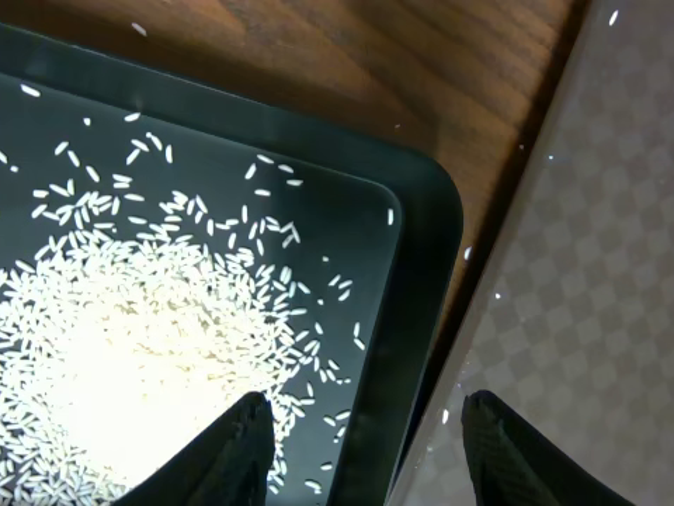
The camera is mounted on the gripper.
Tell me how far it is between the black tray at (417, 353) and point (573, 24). 16.3 centimeters.
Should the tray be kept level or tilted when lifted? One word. Level
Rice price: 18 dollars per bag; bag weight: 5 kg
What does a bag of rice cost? A bag of rice costs 18 dollars.
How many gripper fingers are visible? Two gripper fingers are visible.
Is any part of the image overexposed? Yes, the middle of the white pile is washed out by bright light.
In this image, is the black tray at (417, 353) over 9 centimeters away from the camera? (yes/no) Yes.
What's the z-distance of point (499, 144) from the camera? 19.9 centimeters.
